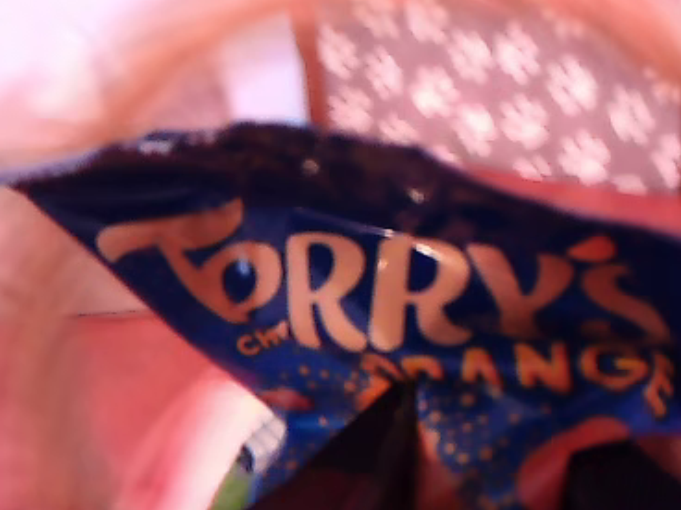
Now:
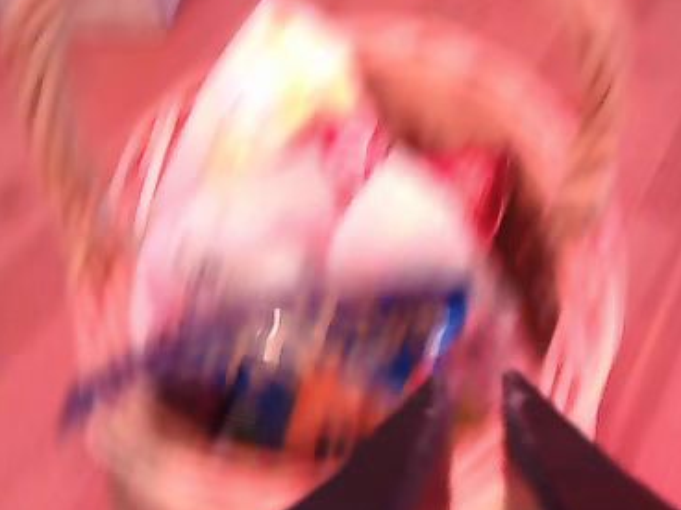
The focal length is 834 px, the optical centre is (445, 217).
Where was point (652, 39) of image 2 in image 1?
out of view
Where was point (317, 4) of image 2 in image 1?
hidden
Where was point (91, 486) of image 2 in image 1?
out of view
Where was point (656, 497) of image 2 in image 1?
on the gripper
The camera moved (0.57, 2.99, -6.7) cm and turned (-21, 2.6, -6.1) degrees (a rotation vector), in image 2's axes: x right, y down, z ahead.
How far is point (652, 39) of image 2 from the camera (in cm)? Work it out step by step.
Same point in image 1: out of view, so can't triangulate
Depth by eye ≈ 48.1 cm
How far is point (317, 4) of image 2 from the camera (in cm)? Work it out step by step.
Same point in image 1: hidden, so can't triangulate
Depth by eye ≈ 51.3 cm
